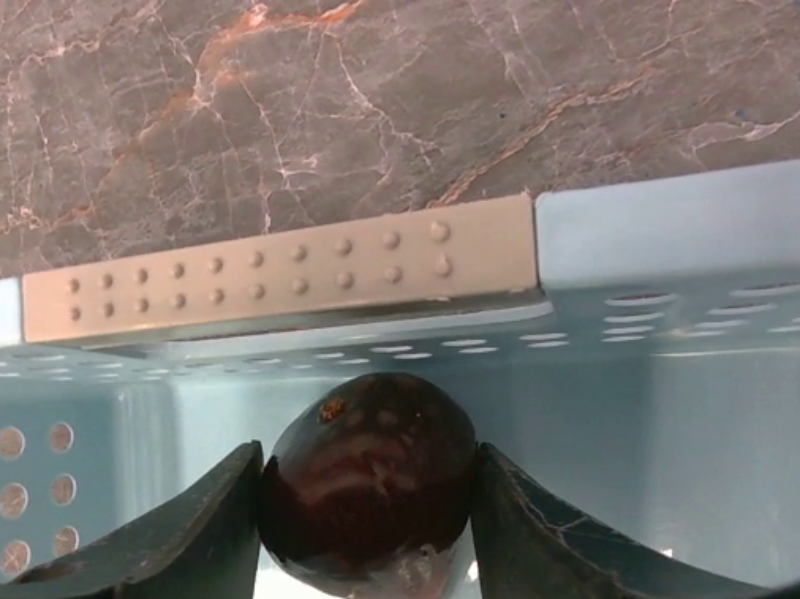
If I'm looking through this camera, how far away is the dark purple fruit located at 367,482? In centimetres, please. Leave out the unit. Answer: 12.0
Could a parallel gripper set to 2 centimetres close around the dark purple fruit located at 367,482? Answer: no
